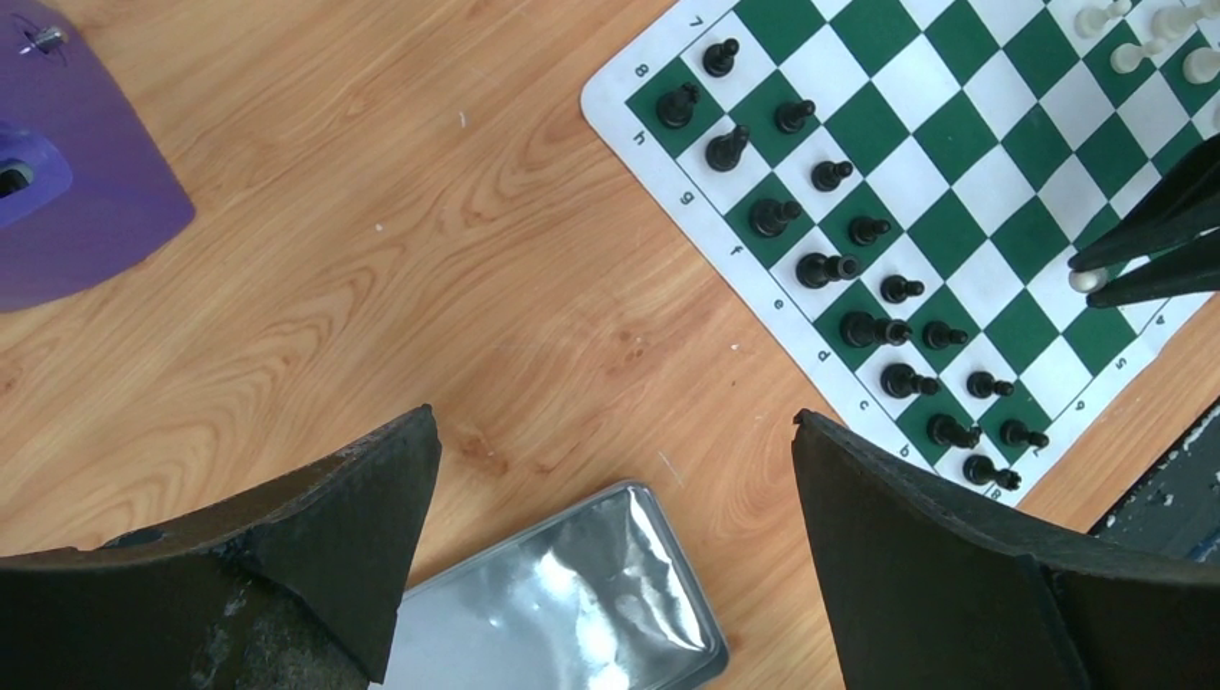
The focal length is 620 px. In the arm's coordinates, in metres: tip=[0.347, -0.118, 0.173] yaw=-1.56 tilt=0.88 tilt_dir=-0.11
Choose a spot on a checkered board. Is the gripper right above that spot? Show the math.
Checkered board: pixel (1010, 143)
Going straight down, the gripper lands at: (569, 378)
Error right in the picture ≈ 0.245 m
Error up in the picture ≈ 0.132 m
Picture right, in the arm's axes = (cos(yaw), sin(yaw)) = (cos(-1.56), sin(-1.56)) = (0.011, -1.000)
Picture up, in the arm's axes = (-sin(yaw), cos(yaw)) = (1.000, 0.011)
Move = error right × picture right + error up × picture up = 0.245 × (0.011, -1.000) + 0.132 × (1.000, 0.011) = (0.135, -0.244) m
New position = tip + move = (0.347, -0.118) + (0.135, -0.244) = (0.482, -0.362) m
Length of the move = √(0.135² + (-0.244)²) = 0.279 m
Lined up (within 0.02 m)? 0.279 ≥ 0.02, so no
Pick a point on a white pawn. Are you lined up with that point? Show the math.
White pawn: pixel (1128, 53)
Going straight down, the gripper lands at: (569, 378)
Error right in the picture ≈ 0.316 m
Error up in the picture ≈ 0.186 m
Picture right, in the arm's axes = (cos(yaw), sin(yaw)) = (cos(-1.56), sin(-1.56)) = (0.011, -1.000)
Picture up, in the arm's axes = (-sin(yaw), cos(yaw)) = (1.000, 0.011)
Move = error right × picture right + error up × picture up = 0.316 × (0.011, -1.000) + 0.186 × (1.000, 0.011) = (0.189, -0.314) m
New position = tip + move = (0.347, -0.118) + (0.189, -0.314) = (0.536, -0.432) m
Length of the move = √(0.189² + (-0.314)²) = 0.366 m
Lined up (within 0.02 m)? 0.366 ≥ 0.02, so no
